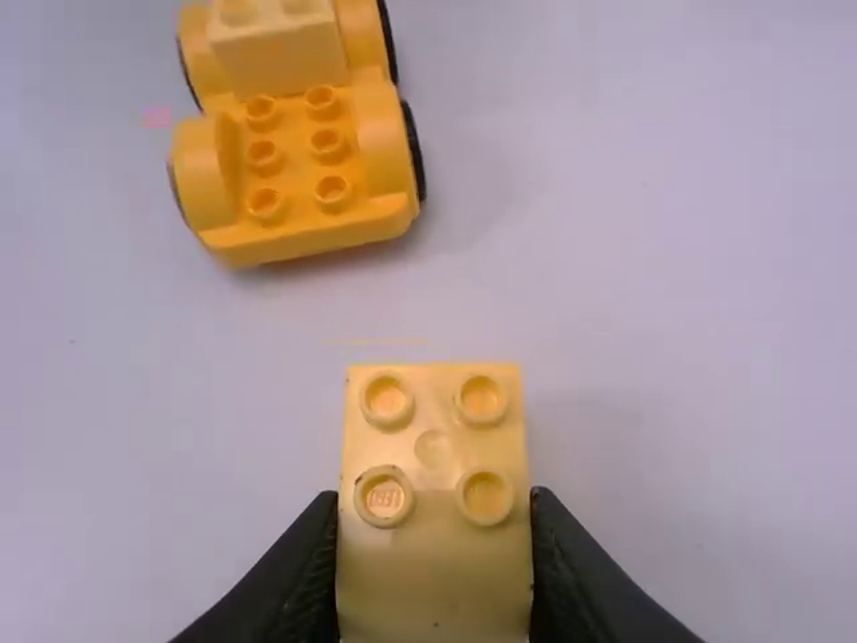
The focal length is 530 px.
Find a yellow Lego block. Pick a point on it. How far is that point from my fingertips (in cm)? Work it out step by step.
Where the fingertips would meet: at (434, 520), depth ~ 9.5 cm
Yellow Lego block: at (435, 555), depth ~ 8.2 cm
Forward = object depth - fingertip depth = 8.2 - 9.5 = -1.3 cm
Right of the fingertips ~ 0.0 cm
Down from the fingertips ~ 0.1 cm
Total distance = sqrt(forward**2 + right**2 + down**2) = sqrt((-1.3)**2 + 0.0**2 + 0.1**2) = 1.3 cm
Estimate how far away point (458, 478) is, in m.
0.09
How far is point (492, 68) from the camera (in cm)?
17.5
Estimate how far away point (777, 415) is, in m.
0.12
